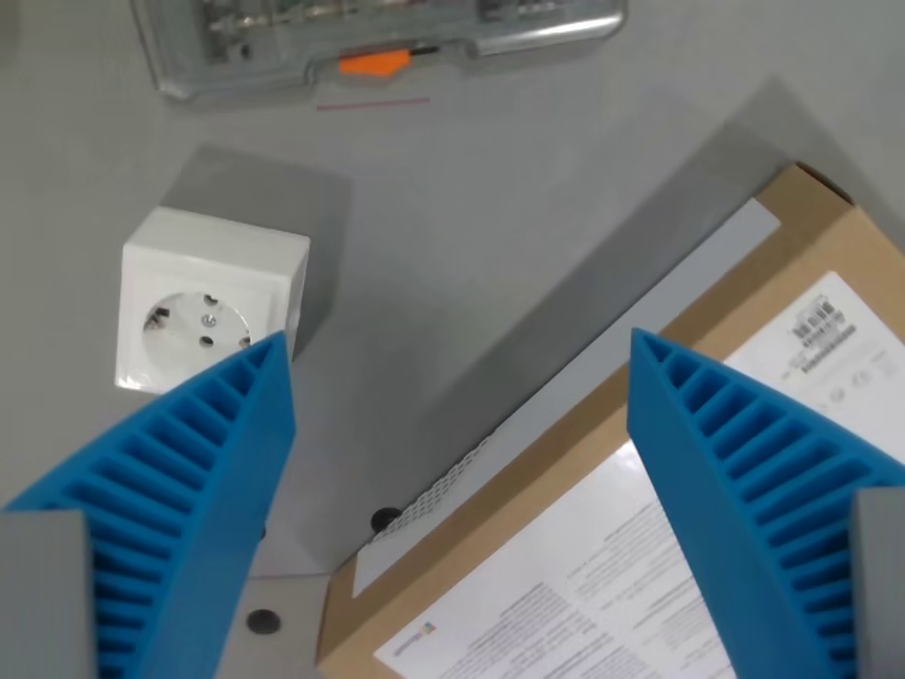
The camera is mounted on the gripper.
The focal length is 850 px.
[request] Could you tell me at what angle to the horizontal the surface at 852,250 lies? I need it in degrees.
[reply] approximately 1 deg
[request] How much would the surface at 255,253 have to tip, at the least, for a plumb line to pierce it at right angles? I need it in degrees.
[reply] approximately 90 deg
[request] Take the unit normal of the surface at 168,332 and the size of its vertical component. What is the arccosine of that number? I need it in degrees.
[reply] approximately 59 deg
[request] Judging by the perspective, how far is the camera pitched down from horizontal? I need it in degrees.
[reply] approximately 64 deg
